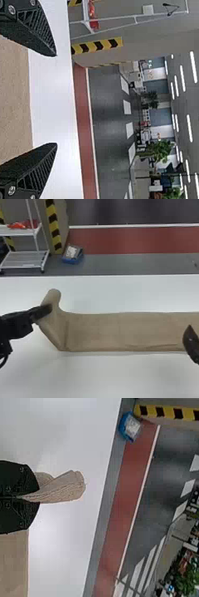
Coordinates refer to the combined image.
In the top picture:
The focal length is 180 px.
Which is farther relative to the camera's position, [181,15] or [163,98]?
[163,98]

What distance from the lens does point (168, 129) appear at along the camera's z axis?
10.892m

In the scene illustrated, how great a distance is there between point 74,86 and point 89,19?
108.5cm

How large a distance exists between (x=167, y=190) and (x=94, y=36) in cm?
1247.7

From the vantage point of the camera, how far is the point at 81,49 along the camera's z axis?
7.820 ft

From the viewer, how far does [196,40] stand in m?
2.224

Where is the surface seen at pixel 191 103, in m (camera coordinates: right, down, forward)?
(3.850, 0.157, 7.019)

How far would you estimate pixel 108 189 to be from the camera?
3732mm

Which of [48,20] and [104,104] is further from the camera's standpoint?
[104,104]

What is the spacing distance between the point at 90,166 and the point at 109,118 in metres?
1.736

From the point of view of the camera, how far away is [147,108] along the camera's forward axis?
1144.6 centimetres

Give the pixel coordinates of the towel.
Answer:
(4,100)

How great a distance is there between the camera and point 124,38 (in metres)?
2.209

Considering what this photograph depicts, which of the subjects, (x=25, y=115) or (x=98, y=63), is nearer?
(x=25, y=115)

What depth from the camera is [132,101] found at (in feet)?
31.179

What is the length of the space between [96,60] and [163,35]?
1092 millimetres

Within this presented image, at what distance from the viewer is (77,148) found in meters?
0.646

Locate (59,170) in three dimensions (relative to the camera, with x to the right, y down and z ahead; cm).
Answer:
(-10.9, 19.8, 52.3)
